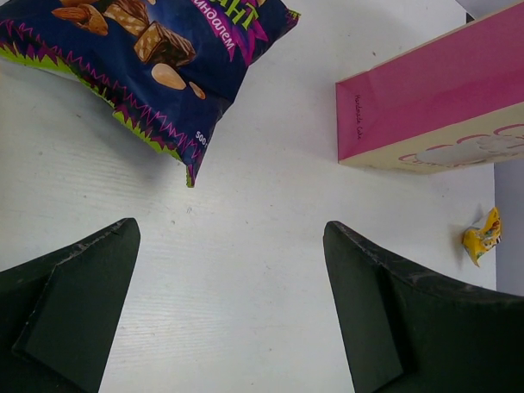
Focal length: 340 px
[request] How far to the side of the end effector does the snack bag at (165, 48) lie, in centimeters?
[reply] 5.4 cm left
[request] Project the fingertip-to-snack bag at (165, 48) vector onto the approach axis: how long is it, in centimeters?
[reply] approx. 16.1 cm
